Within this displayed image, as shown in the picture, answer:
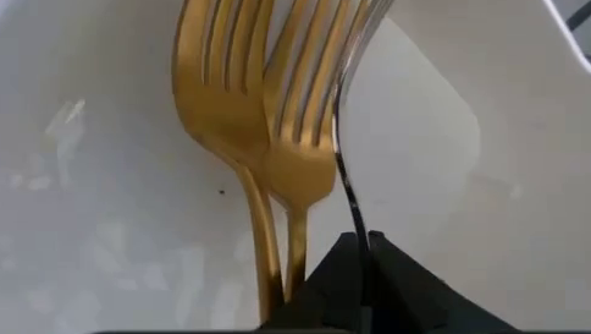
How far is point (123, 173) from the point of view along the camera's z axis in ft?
0.36

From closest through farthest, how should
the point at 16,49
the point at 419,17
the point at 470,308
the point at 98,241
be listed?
the point at 470,308, the point at 16,49, the point at 98,241, the point at 419,17

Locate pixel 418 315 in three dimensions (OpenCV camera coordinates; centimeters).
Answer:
(2.0, 2.4, 6.2)

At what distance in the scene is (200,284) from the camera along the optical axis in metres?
0.13

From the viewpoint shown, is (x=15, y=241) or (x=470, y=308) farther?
(x=15, y=241)

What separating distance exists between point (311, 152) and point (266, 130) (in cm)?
1.3

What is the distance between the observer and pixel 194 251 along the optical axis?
0.13 m

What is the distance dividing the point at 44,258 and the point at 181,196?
37 mm

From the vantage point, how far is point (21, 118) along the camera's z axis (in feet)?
0.31

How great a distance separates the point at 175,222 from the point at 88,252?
0.92 inches

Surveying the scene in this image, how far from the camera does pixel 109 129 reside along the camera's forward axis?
0.345 ft

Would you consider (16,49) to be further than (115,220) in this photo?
No

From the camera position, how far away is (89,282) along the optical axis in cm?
11.4

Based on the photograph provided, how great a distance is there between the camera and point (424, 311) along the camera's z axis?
0.06 metres

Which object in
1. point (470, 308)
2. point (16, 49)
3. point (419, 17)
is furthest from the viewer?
point (419, 17)

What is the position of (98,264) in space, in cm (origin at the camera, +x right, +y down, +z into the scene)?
(-5.4, 2.7, 11.3)

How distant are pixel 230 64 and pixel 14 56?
46mm

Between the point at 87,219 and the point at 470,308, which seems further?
the point at 87,219

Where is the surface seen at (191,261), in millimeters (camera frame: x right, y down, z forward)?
(-33, 30, 127)

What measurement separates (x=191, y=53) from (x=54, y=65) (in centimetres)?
3.0

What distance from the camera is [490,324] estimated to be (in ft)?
0.19

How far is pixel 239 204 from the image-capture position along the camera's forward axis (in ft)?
0.42

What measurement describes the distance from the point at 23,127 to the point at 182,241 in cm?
5.0
